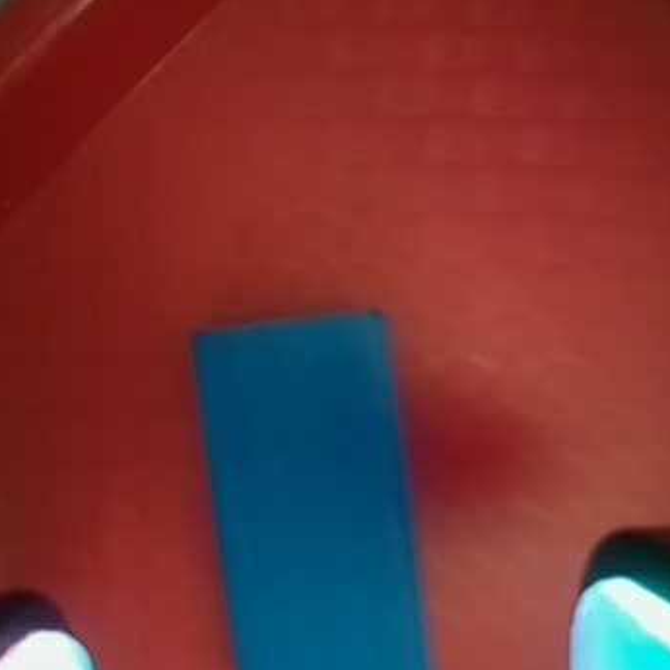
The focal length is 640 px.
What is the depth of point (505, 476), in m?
0.134
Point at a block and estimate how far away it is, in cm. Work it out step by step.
Position in the image: (311, 515)
Endpoints: (218, 537), (410, 511)
Apparent size = √((410 − 218)² + (537 − 511)²) = 194 px
True size ≈ 3.3 cm
Distance = focal length × true size / apparent size = 640 × 3.3 / 194 = 10.9 cm
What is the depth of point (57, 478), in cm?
13.2
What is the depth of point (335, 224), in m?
0.134
